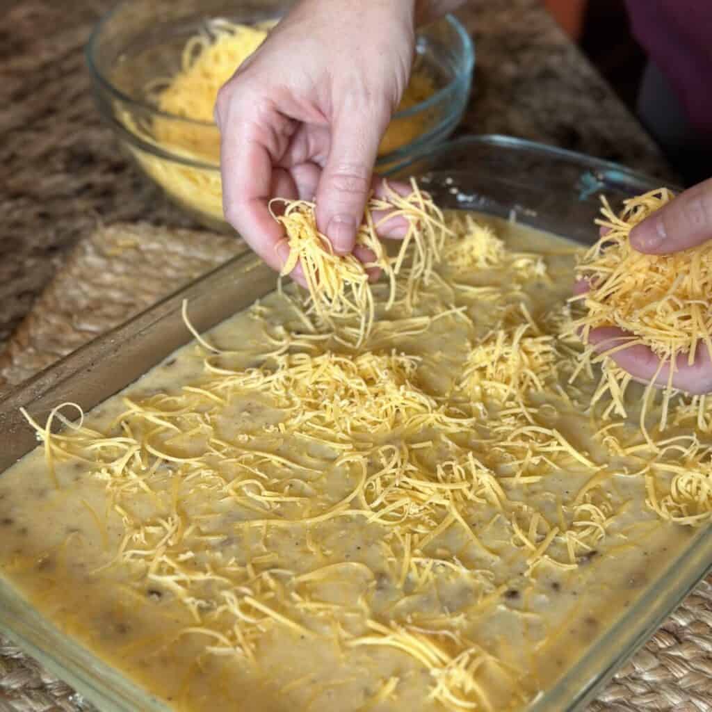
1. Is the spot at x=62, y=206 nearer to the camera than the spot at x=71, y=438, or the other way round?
spot at x=71, y=438
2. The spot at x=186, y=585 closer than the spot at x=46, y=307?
yep
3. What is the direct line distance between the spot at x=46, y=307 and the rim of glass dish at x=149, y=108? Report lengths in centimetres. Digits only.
11.5
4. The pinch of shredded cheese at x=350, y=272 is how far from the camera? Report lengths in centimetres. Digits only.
68.6
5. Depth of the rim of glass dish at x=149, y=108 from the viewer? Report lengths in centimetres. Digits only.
77.4
